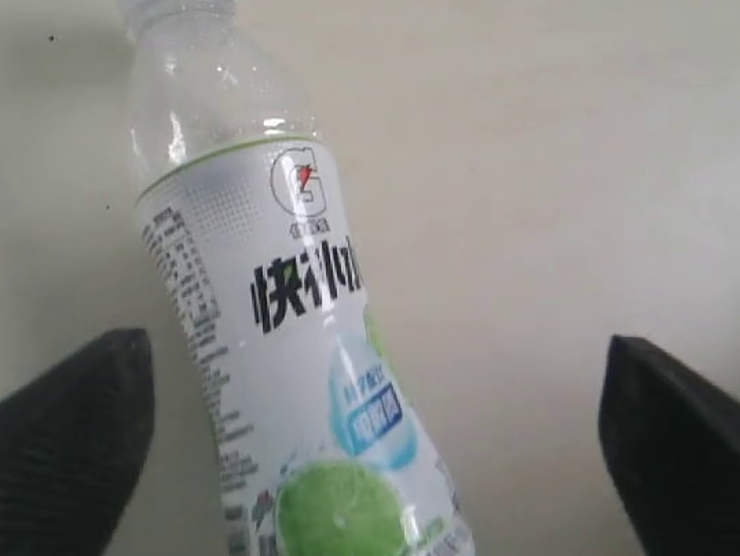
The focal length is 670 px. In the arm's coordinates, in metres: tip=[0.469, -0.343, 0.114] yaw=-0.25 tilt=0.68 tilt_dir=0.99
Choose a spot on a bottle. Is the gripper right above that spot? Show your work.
Bottle: at (334, 475)
Going straight down, the gripper lands at: (318, 384)
Offset right in the picture ≈ 0.005 m
Offset up in the picture ≈ -0.023 m
Picture right, in the arm's axes = (cos(yaw), sin(yaw)) = (cos(-0.25), sin(-0.25)) = (0.969, -0.247)
Picture up, in the arm's axes = (-sin(yaw), cos(yaw)) = (0.247, 0.969)
Move = offset right * picture right + offset up * picture up = 0.005 * (0.969, -0.247) + (-0.023) * (0.247, 0.969) = (-0.001, -0.024) m
Target = tip + move = (0.469, -0.343) + (-0.001, -0.024) = (0.468, -0.367) m
Distance to move = sqrt((-0.001)^2 + (-0.024)^2) = 0.024 m
Lined up (within 0.02 m)? 0.024 >= 0.02, so no
